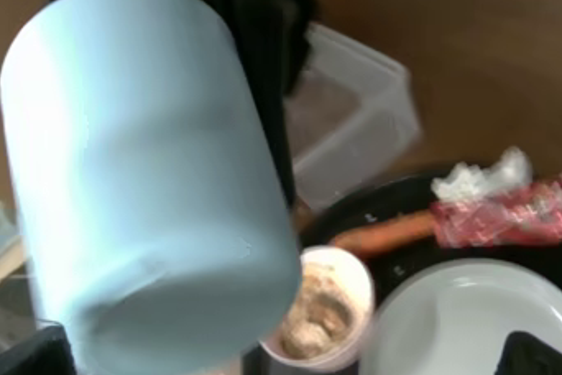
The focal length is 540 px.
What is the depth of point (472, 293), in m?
0.48
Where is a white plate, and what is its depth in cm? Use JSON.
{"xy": [470, 301], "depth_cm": 47.7}
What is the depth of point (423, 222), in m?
0.54
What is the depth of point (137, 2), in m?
0.15
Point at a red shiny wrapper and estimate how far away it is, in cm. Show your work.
Location: (533, 214)
Edges: (504, 193), (515, 245)
Size in pixels = √((515 - 504)² + (245 - 193)²) = 53 px
Actual size ≈ 4.8 cm
Depth = focal length · actual size / size in pixels = 540 · 4.8 / 53 = 48.9 cm
